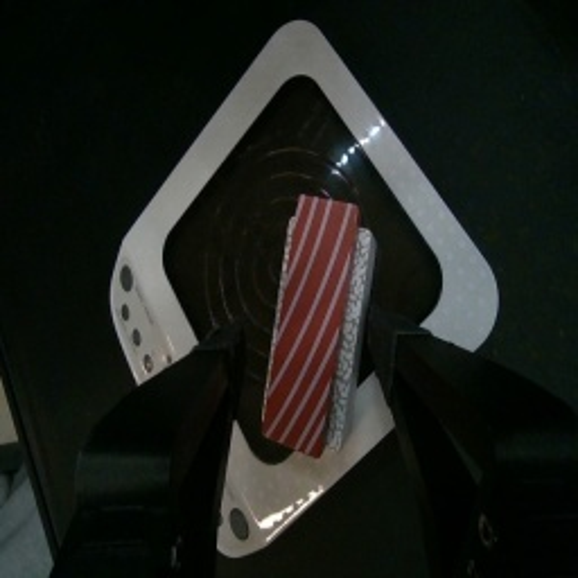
> please estimate depth for the spot at [450, 177]
(in mm)
178 millimeters
> If you stretched a string from the spot at [328, 154] straight to the spot at [100, 305], how long would it be? (in mm)
177 millimeters
> Give me the depth of the spot at [430, 118]. (in mm)
183 millimeters
> I'm checking: the spot at [100, 305] further than 500 millimeters from the camera?
no
> What's the z-distance of the spot at [220, 170] from the camera? (in mm)
201 millimeters
> What depth does the camera see the spot at [328, 154] at? (in mm)
183 millimeters
> Estimate the distance between the camera and the spot at [558, 89]. (in mm)
165 millimeters
